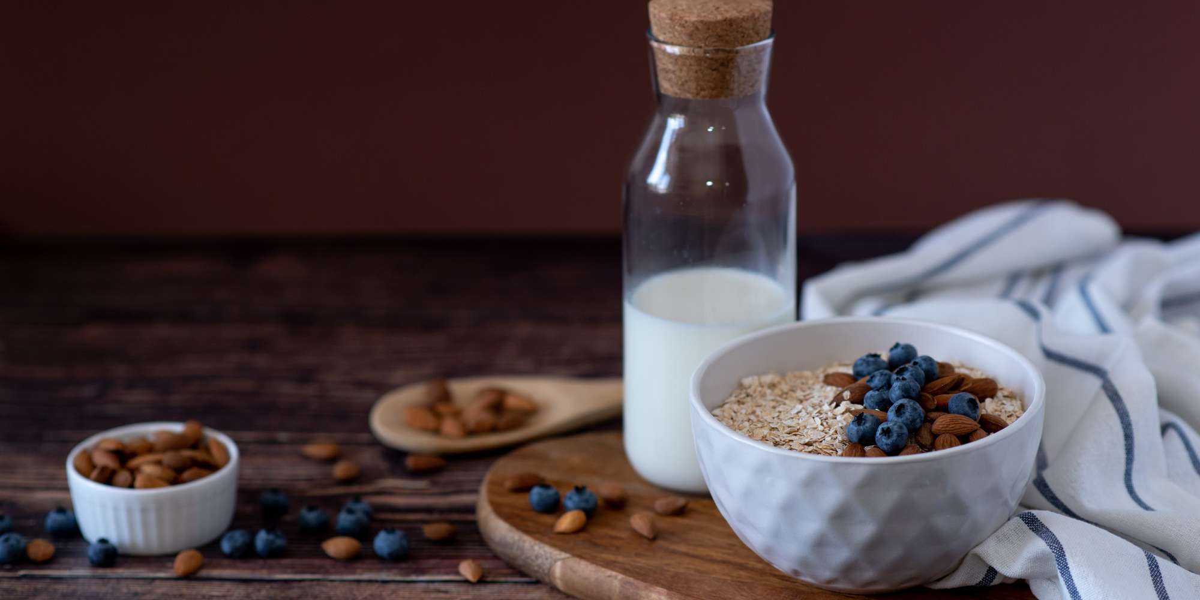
Operator: Tell me whether the glass bottle is closer to the camera than the white ceramic bowl at (864, 491). Yes or no?
Robot: no
Operator: Tell me whether the bowl rim at (925, 456) is closer to the camera than the ribbed ramekin at (153, 505). Yes or no?
Robot: yes
Operator: Tell me whether the spot at (297, 25) is closer to the camera than the wooden spoon. Yes or no?
Robot: no
Operator: Tell me whether the spot at (179, 336) is closer to the camera than the spot at (1106, 66). Yes or no?
Robot: yes
Operator: What's the z-distance of the spot at (537, 353) from the camera? [centimeters] Leave out the unit.
Robot: 107.6
Operator: For the log: distance between the wooden spoon at (541, 423) and the ribbed ramekin at (153, 505)? [centimeters] Leave out the unit.
Robot: 21.0
Operator: How far apart are the bowl rim at (925, 456) and the white ceramic bowl at (864, 491) in real space, point to point? [centimeters] Leave out the unit.
Robot: 2.7
